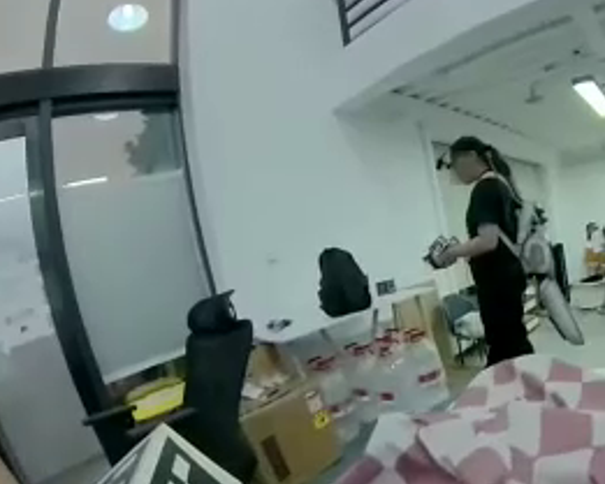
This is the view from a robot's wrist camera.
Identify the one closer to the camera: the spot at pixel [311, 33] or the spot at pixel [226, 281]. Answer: The spot at pixel [226, 281]
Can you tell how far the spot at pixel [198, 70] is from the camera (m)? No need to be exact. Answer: 2.6 m
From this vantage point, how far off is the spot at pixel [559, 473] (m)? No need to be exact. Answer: 0.2 m
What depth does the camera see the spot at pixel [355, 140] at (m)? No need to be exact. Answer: 3.2 m
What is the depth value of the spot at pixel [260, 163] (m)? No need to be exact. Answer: 2.7 m
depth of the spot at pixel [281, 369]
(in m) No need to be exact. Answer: 2.1 m
